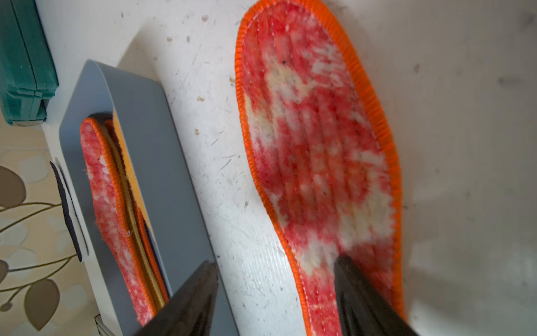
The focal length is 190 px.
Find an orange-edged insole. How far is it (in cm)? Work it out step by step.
Pixel: (323, 160)
Edge pixels: (254, 180), (393, 142)
Apparent size = √((393 − 254)² + (180 − 142)²) = 144 px
Physical size ≈ 7.4 cm
Depth = focal length × physical size / apparent size = 190 × 7.4 / 144 = 9.8 cm
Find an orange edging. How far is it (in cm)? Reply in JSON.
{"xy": [388, 147], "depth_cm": 7.8}
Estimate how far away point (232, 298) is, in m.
0.16
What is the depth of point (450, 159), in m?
0.07
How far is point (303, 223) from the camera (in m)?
0.10
